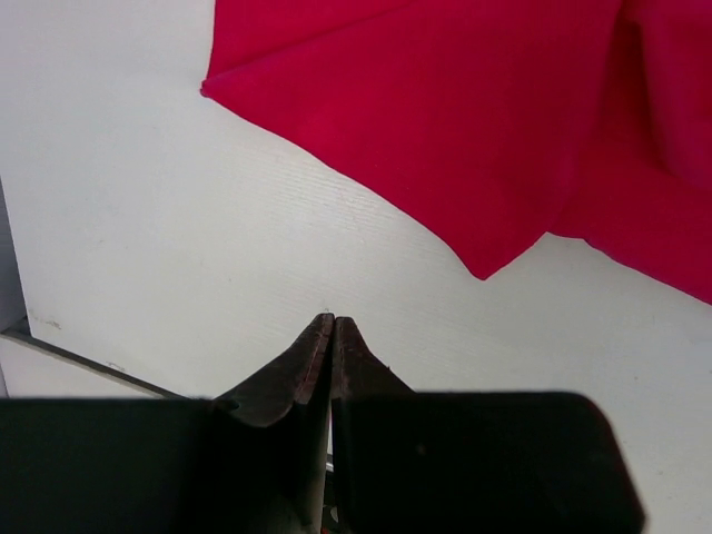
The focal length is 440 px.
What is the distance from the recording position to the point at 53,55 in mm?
276

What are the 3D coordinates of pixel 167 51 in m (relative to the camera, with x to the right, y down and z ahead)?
(-0.109, -0.132, 0.255)

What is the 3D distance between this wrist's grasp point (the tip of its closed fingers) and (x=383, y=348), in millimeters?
166

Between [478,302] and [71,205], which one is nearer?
[478,302]

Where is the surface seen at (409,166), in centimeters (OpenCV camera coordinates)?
(3.3, -6.1, 24.5)

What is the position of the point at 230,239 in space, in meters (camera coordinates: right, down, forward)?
(-0.084, -0.024, 0.303)

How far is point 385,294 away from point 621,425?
0.588 feet

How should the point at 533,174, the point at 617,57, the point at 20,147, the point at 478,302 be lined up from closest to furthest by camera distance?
1. the point at 617,57
2. the point at 533,174
3. the point at 478,302
4. the point at 20,147

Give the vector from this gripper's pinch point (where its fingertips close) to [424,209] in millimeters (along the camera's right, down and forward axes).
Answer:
(48, -55, 105)

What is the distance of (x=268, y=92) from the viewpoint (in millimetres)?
249

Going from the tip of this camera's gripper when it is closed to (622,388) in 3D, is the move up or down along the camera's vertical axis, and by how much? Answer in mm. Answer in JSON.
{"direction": "down", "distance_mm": 56}

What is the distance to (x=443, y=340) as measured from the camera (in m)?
0.293

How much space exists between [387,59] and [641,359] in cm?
22.9

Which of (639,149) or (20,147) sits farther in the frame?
(20,147)

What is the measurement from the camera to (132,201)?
1.021ft

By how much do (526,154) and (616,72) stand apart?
51mm

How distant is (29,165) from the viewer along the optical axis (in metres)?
0.323

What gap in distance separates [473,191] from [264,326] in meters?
0.182

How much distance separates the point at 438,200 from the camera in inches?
9.80

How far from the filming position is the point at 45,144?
1.014ft

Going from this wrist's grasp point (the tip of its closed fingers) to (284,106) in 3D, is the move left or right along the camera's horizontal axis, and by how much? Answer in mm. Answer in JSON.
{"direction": "left", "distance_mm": 33}

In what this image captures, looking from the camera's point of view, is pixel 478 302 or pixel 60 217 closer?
pixel 478 302

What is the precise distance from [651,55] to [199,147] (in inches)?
9.63

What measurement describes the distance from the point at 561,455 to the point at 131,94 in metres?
0.314

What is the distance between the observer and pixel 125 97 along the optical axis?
27.5 cm

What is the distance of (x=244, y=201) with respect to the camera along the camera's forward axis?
28.6 centimetres

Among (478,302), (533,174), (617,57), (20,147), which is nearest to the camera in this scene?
(617,57)
